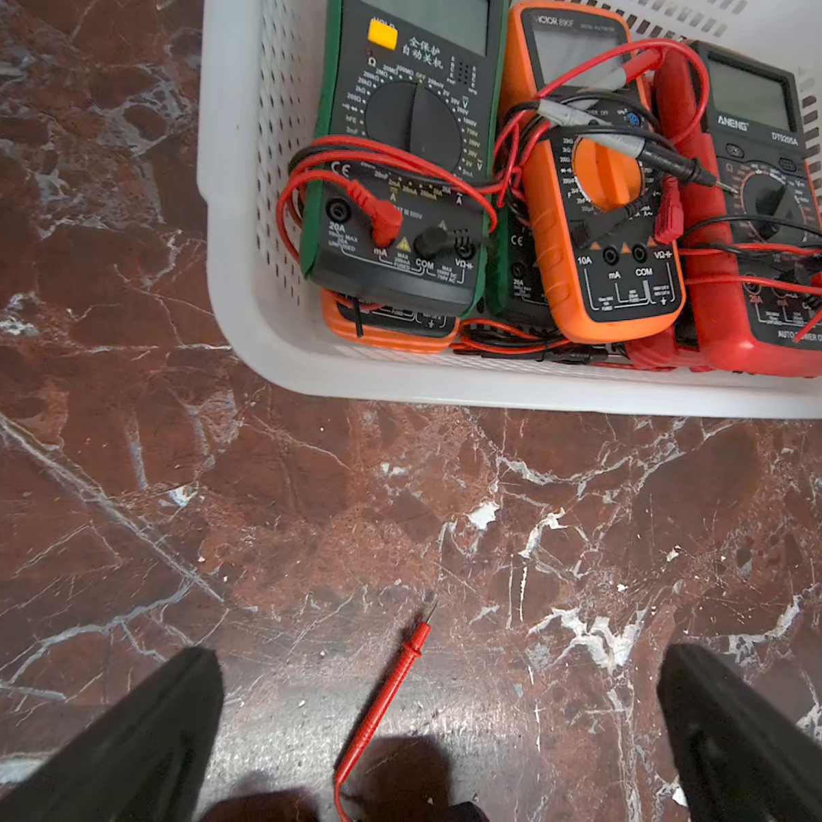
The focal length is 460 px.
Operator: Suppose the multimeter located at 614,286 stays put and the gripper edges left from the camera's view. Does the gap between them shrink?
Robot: no
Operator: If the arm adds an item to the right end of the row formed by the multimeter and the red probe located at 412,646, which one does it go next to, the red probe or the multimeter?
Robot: the multimeter
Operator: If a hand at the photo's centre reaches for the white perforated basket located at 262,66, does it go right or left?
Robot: left
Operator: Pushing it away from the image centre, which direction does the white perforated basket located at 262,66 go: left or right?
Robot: left
